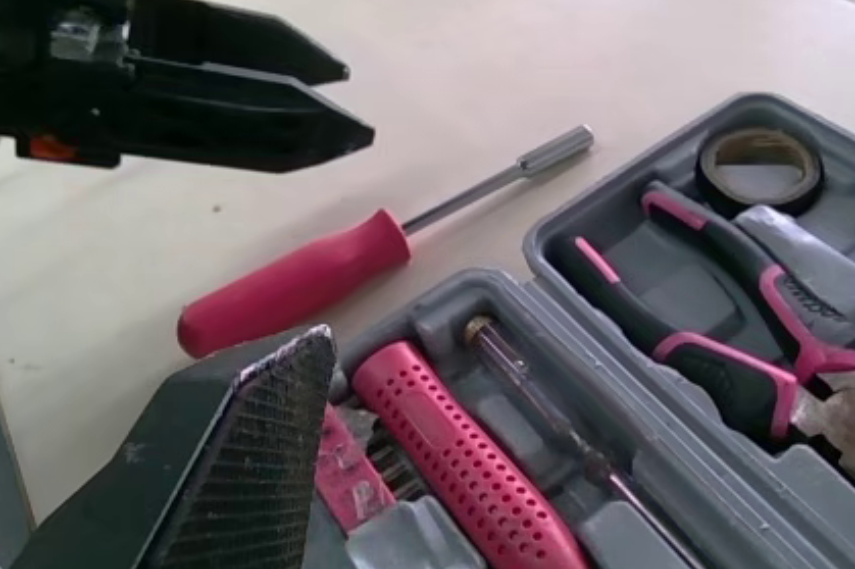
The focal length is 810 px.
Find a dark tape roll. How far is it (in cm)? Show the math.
Pixel: (743, 145)
Endpoints: (696, 173), (823, 169)
Apparent size = √((823 − 696)² + (173 − 169)²) = 127 px
Actual size ≈ 4.4 cm
Depth = focal length × actual size ÷ apparent size = 810 × 4.4 ÷ 127 = 28.1 cm
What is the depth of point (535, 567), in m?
0.20
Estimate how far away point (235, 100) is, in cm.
23.5
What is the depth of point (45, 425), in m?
0.29
